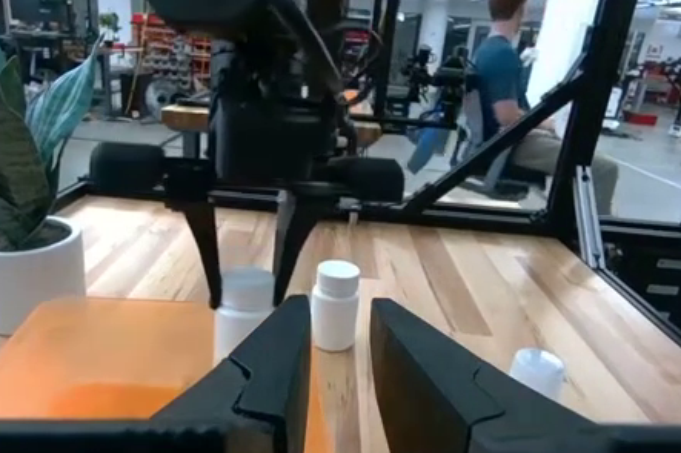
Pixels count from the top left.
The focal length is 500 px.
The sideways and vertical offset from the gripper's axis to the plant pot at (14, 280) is 240 mm left and 112 mm down.
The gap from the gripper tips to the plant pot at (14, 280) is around 373 mm.
